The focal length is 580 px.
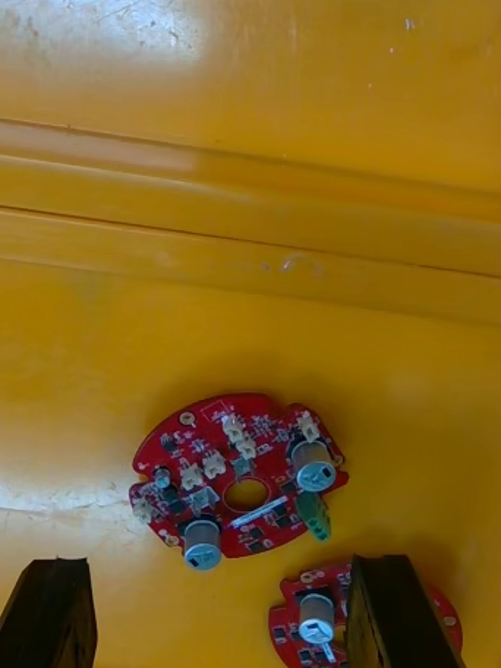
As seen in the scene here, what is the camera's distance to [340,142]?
21.6cm

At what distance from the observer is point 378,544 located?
282 mm

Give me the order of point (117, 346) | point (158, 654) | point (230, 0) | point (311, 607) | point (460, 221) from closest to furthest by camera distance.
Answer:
point (460, 221) → point (230, 0) → point (117, 346) → point (311, 607) → point (158, 654)

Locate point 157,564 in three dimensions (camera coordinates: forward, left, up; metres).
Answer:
(0.281, 0.045, -0.111)

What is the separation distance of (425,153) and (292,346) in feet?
0.302

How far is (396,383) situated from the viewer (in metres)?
0.251

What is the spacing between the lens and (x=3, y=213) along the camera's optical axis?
6.16 inches

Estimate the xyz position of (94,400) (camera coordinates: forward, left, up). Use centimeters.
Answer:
(24.8, 6.8, -2.9)

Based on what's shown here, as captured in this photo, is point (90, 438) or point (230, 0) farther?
point (90, 438)

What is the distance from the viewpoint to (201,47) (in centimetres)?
20.2

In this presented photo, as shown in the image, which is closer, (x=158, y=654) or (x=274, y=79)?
(x=274, y=79)

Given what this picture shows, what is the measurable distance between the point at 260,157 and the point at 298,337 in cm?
7.5

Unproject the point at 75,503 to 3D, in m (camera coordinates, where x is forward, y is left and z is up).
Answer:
(0.267, 0.081, -0.078)

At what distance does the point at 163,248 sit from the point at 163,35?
0.300 ft

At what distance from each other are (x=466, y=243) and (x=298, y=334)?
90mm

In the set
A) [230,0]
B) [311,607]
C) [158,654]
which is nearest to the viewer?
[230,0]

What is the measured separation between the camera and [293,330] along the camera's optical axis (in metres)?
0.240

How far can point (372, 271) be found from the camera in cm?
16.7

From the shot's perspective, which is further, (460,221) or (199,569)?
(199,569)

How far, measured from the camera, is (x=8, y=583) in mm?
284

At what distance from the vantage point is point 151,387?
0.247 metres

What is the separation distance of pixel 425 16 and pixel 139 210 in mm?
130

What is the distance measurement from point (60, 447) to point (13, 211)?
0.132 meters
